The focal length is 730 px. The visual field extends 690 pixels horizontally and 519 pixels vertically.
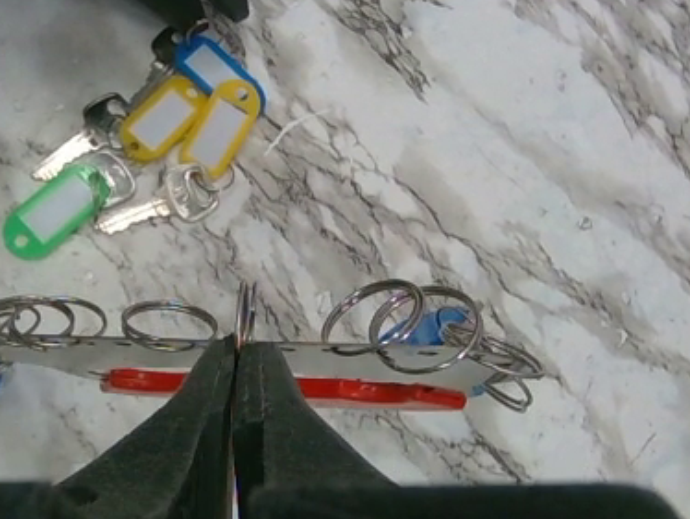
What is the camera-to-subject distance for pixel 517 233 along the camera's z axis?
0.363 metres

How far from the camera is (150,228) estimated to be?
0.304 metres

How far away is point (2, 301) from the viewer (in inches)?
10.75

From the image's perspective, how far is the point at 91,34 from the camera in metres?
0.317

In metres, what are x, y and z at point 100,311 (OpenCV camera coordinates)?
(-0.099, 0.021, 0.286)

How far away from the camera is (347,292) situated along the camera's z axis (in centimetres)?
32.6

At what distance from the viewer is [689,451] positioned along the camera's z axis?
0.363 metres

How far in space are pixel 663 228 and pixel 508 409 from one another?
0.136 m

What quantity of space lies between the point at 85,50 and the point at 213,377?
9.67 inches

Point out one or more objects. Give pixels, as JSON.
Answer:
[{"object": "long silver-and-red keyring", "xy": [309, 381]}]

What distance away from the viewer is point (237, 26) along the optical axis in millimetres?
342

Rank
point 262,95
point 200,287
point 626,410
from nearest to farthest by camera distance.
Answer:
point 200,287 < point 262,95 < point 626,410

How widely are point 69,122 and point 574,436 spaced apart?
0.879 feet

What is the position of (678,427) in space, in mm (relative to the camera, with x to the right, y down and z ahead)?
(160, 81, 365)

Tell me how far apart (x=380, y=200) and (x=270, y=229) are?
0.184 feet

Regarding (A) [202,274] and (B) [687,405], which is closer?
(A) [202,274]

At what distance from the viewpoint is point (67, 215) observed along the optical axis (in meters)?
0.289

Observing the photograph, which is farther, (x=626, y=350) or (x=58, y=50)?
(x=626, y=350)
